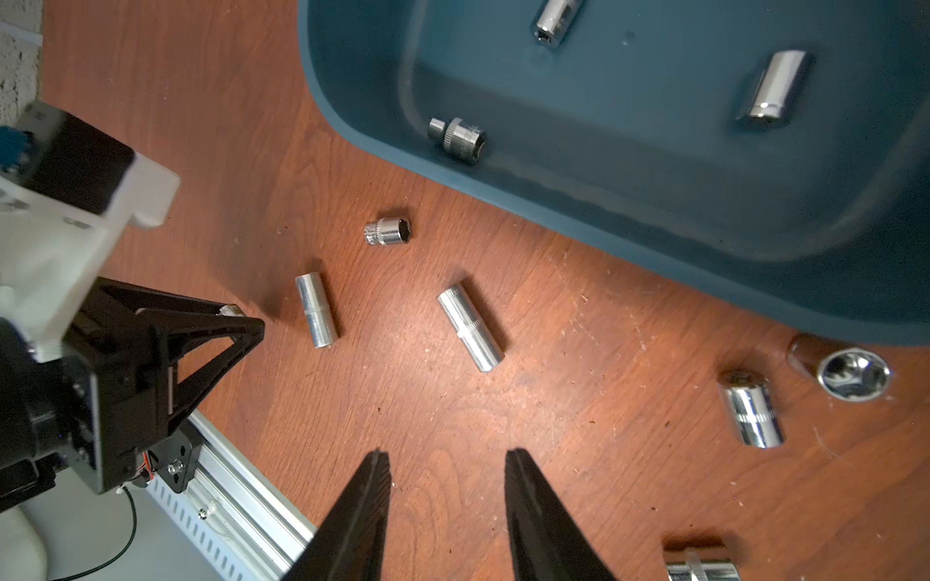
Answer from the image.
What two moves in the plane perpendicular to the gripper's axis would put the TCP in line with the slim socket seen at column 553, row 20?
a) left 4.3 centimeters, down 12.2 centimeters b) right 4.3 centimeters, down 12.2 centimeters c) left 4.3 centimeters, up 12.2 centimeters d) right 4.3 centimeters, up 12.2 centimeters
d
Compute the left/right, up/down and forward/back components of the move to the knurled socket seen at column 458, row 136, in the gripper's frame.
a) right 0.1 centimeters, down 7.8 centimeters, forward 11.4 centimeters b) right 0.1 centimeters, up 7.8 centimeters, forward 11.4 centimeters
b
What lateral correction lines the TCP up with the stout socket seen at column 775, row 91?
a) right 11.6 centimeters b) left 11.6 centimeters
a
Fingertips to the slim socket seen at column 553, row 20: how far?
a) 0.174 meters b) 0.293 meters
a
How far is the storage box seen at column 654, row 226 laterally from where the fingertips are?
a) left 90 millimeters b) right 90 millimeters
b
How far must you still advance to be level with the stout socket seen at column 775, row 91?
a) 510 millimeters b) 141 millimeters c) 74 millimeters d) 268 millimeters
c
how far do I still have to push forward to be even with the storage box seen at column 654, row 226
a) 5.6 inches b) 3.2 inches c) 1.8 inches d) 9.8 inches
b
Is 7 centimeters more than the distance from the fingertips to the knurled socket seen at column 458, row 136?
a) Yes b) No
b
